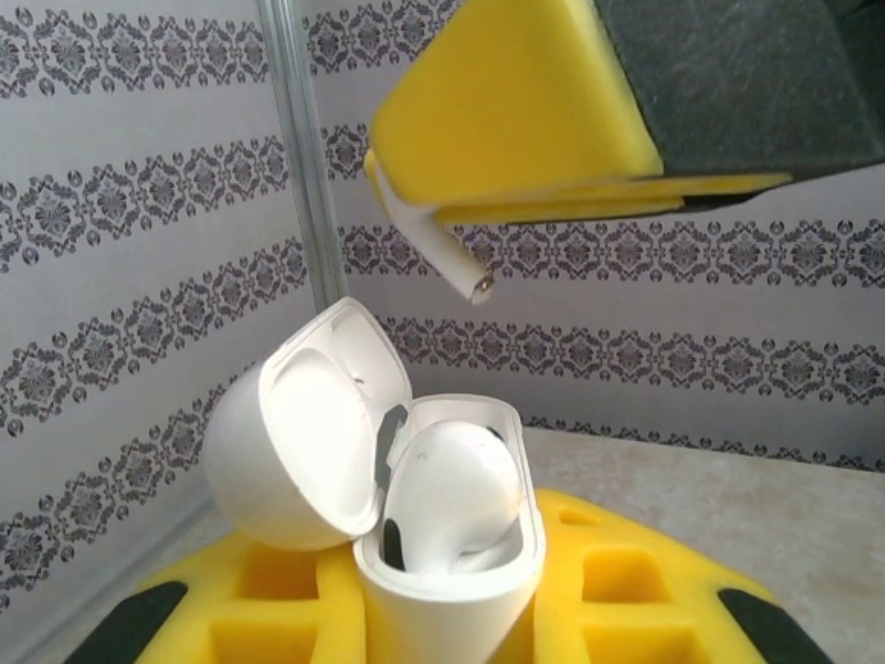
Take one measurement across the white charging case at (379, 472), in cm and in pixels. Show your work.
Actual span: about 3.7 cm
Edge pixels: (267, 359), (521, 614)
Span in pixels = sqrt((521 - 267)^2 + (614 - 359)^2) = 360 px
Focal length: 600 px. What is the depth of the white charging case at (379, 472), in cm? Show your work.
Depth = focal length * actual span / span in pixels = 600 * 3.7 / 360 = 6.2 cm
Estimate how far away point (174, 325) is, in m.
0.65
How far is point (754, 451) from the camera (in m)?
0.70
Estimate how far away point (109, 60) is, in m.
0.56
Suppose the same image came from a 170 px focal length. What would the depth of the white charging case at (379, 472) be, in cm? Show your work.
Depth = focal length * actual span / span in pixels = 170 * 3.7 / 360 = 1.7 cm
